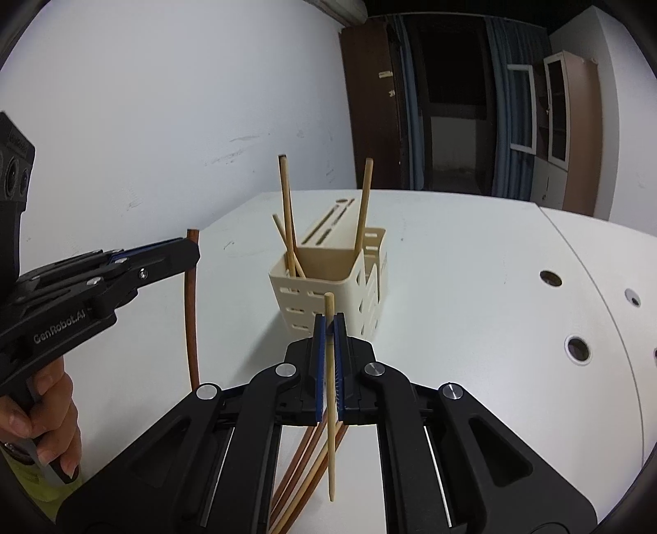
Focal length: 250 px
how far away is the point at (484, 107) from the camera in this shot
Approx. 93.9 in.
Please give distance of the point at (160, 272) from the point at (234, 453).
Approx. 3.9 in.
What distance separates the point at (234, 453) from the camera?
Approx. 1.8 in.
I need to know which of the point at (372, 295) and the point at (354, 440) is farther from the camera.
The point at (372, 295).
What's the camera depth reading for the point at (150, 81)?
Approx. 22.1 in.
